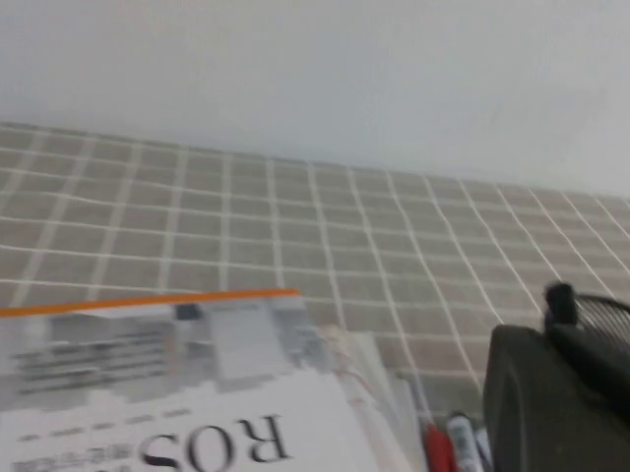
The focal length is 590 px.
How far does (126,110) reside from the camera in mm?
652

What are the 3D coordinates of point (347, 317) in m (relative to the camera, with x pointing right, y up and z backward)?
(0.032, -0.060, -0.490)

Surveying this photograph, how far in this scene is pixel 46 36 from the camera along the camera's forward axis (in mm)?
598

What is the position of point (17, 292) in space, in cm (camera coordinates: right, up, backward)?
(-21.6, -3.6, -44.5)

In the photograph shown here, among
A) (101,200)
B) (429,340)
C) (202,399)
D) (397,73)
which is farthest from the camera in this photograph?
(397,73)

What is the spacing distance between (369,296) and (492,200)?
273 mm

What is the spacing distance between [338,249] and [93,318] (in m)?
0.265

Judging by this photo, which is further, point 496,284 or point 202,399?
point 496,284

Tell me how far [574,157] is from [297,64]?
1.188ft

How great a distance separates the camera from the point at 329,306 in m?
0.498

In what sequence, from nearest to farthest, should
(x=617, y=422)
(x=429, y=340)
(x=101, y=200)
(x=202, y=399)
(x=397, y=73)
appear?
(x=617, y=422), (x=202, y=399), (x=429, y=340), (x=101, y=200), (x=397, y=73)

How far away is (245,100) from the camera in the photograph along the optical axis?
656 mm

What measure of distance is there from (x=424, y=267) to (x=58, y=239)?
12.95 inches

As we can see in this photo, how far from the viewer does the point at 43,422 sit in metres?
0.298

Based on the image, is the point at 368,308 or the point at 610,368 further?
the point at 368,308

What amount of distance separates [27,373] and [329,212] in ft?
1.189

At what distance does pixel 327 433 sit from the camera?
0.321 meters

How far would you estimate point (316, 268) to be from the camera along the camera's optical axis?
1.766 ft

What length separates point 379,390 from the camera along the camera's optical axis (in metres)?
0.381

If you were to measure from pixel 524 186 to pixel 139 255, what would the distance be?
49.2 cm

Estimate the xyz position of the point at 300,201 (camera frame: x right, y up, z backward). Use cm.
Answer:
(-0.8, 4.6, -63.4)

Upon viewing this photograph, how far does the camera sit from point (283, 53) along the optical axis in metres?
0.625

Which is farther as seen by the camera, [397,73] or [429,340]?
[397,73]
